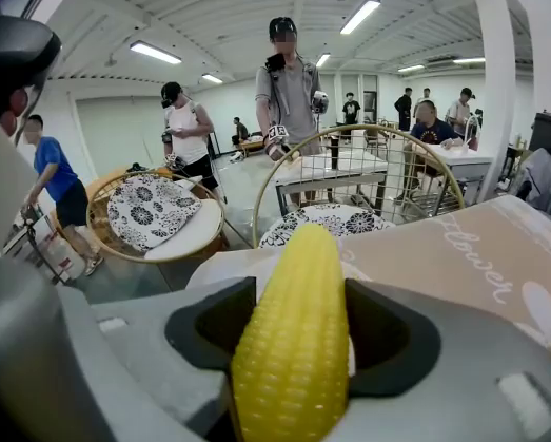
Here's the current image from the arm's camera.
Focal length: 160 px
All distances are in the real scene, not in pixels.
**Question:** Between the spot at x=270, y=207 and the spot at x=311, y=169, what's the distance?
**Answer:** Around 1.36 meters.

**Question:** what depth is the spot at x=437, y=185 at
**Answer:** Around 1.64 meters.

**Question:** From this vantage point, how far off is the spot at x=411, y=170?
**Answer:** Around 1.12 meters.

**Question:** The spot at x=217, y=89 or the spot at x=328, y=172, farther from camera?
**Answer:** The spot at x=217, y=89.

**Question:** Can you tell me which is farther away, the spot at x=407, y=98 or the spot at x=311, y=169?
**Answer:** The spot at x=407, y=98.

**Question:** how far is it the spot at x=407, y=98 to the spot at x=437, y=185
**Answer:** Around 2.67 meters.

